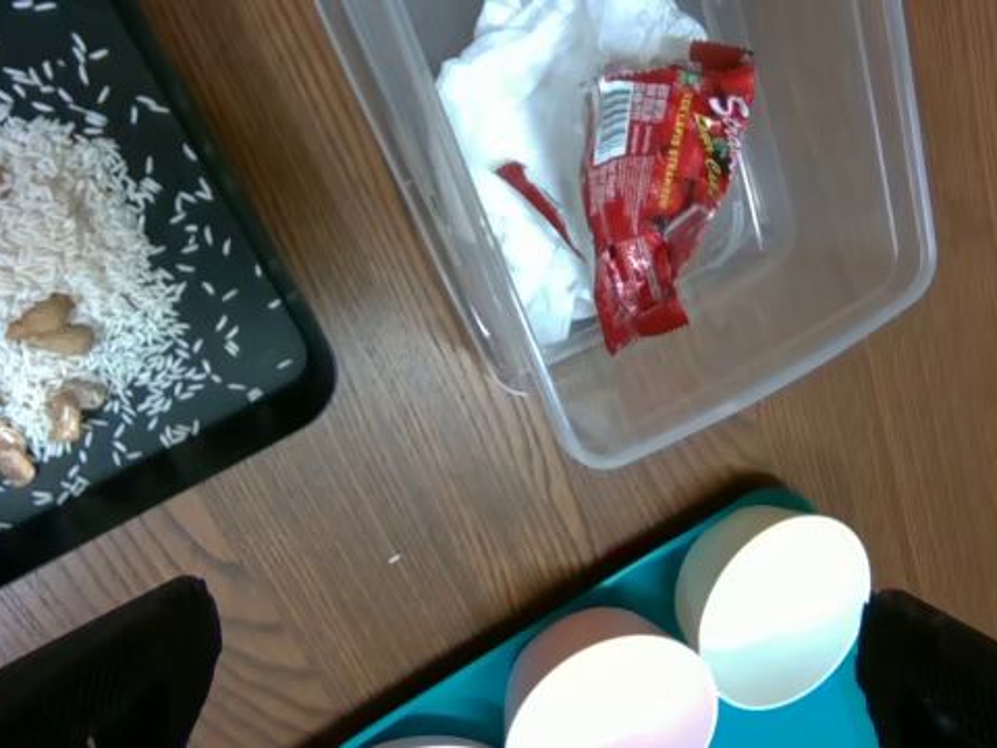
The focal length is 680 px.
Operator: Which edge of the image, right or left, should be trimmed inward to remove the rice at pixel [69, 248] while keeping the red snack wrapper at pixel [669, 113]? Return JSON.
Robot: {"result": "left"}
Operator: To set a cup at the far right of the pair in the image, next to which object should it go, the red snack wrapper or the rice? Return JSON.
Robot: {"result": "the red snack wrapper"}
